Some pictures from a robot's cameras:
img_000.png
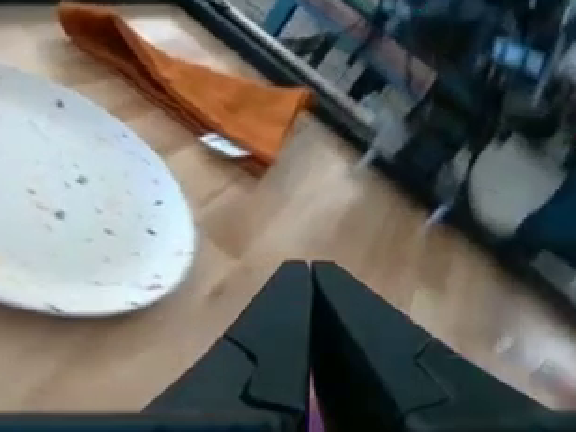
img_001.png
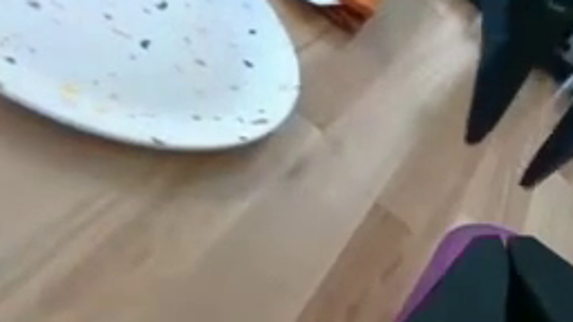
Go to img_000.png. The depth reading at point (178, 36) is 664 mm.
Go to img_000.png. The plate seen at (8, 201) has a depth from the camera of 304 mm.
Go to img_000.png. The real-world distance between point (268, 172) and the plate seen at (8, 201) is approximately 263 mm.
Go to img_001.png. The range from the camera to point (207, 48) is 385 mm.
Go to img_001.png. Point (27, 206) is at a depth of 262 mm.
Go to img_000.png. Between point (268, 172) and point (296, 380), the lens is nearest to point (296, 380).
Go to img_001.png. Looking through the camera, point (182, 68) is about 361 mm away.
